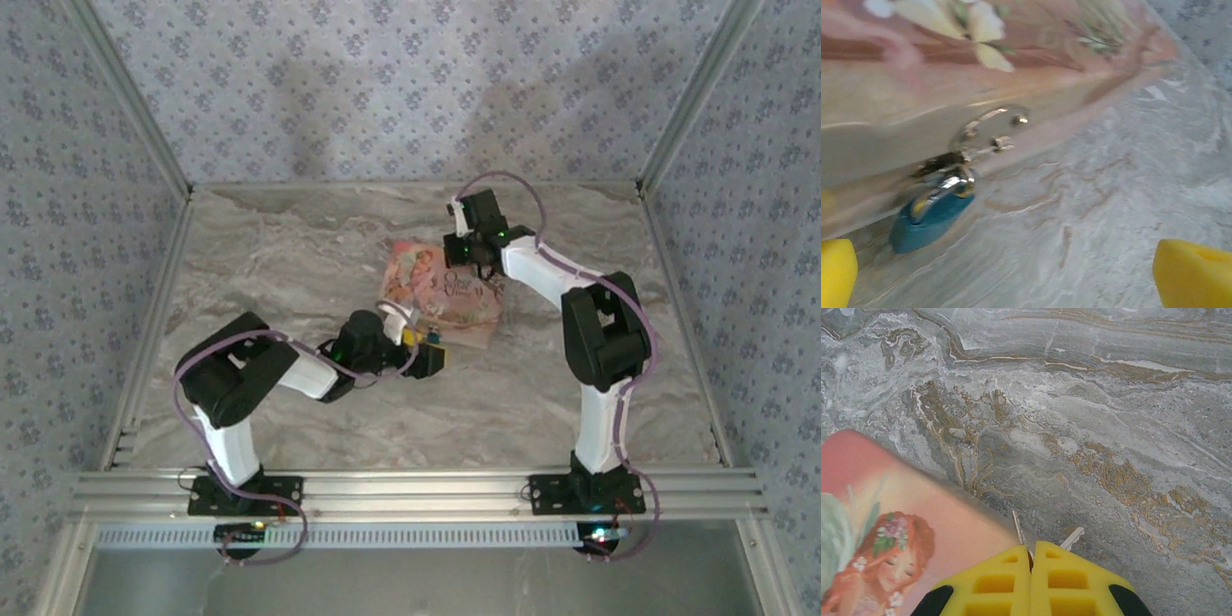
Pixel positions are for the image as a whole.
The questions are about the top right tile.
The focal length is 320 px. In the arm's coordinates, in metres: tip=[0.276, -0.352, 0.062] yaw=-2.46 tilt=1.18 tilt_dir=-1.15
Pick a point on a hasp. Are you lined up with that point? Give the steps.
Hasp: at (983, 131)
Spot straight below the gripper: (944, 288)
Gap right in the image ≈ -0.020 m (as if seen from straight overhead; perspective puts the point's pixel right of the landing spot)
Gap up in the image ≈ 0.023 m
Image right, in the arm's axes = (cos(yaw), sin(yaw)) = (cos(-2.46), sin(-2.46)) = (-0.777, -0.630)
Image up, in the arm's axes = (-sin(yaw), cos(yaw)) = (0.630, -0.777)
Move = gap right * image right + gap up * image up = -0.020 * (-0.777, -0.630) + 0.023 * (0.630, -0.777) = (0.030, -0.005) m
Target = tip + move = (0.276, -0.352) + (0.030, -0.005) = (0.306, -0.357) m
Length of the move = sqrt(0.030^2 + (-0.005)^2) = 0.030 m
Lined up (within 0.02 m)? 0.030 >= 0.02, so no
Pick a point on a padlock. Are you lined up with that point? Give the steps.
Padlock: at (929, 218)
Spot straight below the gripper: (944, 288)
Gap right in the image ≈ -0.020 m
Gap up in the image ≈ 0.011 m
Image right, in the arm's axes = (cos(yaw), sin(yaw)) = (cos(-2.46), sin(-2.46)) = (-0.777, -0.630)
Image up, in the arm's axes = (-sin(yaw), cos(yaw)) = (0.630, -0.777)
Move = gap right * image right + gap up * image up = -0.020 * (-0.777, -0.630) + 0.011 * (0.630, -0.777) = (0.022, 0.004) m
Target = tip + move = (0.276, -0.352) + (0.022, 0.004) = (0.298, -0.348) m
Length of the move = sqrt(0.022^2 + 0.004^2) = 0.022 m
Lined up (within 0.02 m)? 0.022 >= 0.02, so no
